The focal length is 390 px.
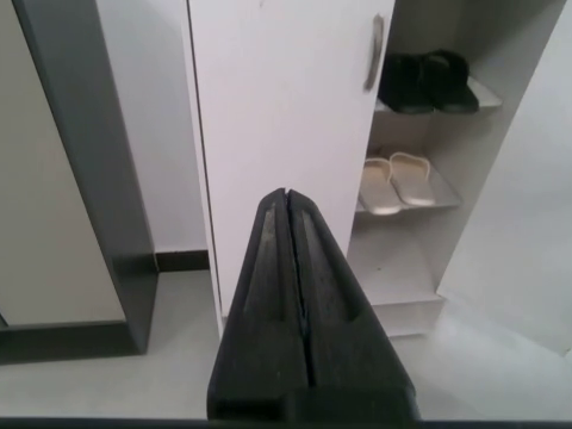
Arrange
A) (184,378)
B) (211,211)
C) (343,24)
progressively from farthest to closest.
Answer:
(184,378), (211,211), (343,24)

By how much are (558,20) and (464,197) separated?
0.971 feet

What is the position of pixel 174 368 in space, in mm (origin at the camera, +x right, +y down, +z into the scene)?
(-237, 328, 801)

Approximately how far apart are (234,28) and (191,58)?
61 millimetres

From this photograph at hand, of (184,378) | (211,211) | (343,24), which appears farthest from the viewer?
(184,378)

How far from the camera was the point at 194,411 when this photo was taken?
28.65 inches

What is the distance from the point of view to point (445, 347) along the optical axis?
879 millimetres

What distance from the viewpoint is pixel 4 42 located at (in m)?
0.411

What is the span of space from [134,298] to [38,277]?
189 mm

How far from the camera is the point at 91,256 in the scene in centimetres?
62.1

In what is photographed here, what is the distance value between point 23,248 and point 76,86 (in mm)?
276

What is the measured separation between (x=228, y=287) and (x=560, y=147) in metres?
0.560

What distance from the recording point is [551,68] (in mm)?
536

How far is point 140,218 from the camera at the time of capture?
0.842 m

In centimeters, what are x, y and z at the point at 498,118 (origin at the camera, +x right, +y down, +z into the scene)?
(32.4, -14.7, 62.0)

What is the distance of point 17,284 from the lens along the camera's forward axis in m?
0.635

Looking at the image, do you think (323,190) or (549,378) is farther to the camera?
(549,378)

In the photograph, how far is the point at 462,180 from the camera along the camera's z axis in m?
0.721

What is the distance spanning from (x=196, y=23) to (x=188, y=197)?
0.506 metres

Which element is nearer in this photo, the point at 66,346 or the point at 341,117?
the point at 341,117

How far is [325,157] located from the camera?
0.560 metres

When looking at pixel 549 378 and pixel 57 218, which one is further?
pixel 549 378

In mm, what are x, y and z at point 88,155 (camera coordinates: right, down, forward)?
(-297, -89, 561)
